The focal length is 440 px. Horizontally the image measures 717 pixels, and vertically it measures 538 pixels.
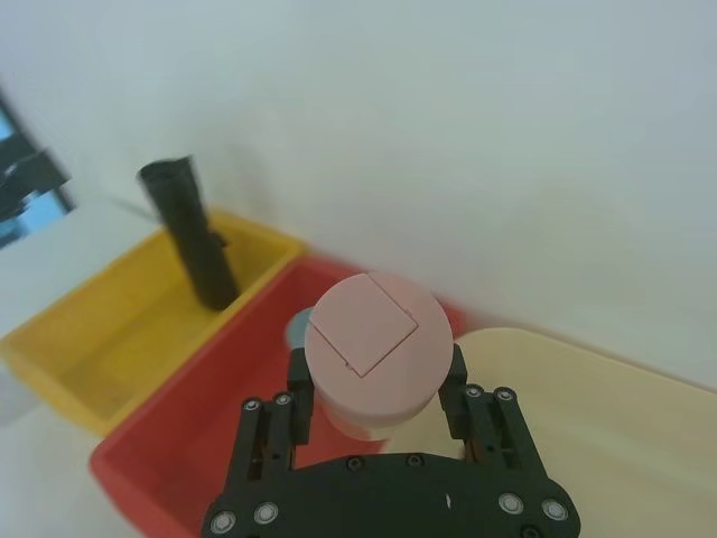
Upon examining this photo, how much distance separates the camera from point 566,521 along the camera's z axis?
0.319 feet

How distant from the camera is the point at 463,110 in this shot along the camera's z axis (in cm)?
26.8

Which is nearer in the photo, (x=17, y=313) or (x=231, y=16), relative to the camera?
(x=231, y=16)

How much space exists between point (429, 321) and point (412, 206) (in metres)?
0.194

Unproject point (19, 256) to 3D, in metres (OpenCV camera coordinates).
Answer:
(-0.473, -0.018, 0.604)

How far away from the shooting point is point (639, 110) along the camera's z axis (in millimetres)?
214

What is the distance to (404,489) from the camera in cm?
10.6

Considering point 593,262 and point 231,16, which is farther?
point 231,16

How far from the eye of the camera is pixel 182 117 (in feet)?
1.464

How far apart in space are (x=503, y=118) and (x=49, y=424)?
0.457 m

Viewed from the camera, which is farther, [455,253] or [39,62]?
[39,62]

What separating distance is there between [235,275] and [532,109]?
0.365 meters

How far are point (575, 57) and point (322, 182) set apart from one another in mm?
219

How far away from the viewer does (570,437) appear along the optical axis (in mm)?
333

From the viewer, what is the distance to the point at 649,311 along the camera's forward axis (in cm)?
27.6

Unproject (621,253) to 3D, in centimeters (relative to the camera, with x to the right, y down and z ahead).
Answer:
(15.8, -0.9, 26.4)

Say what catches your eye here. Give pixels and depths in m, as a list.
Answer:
- pink-lidded jar [375, 353]: 0.152 m

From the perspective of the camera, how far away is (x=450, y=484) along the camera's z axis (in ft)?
0.351
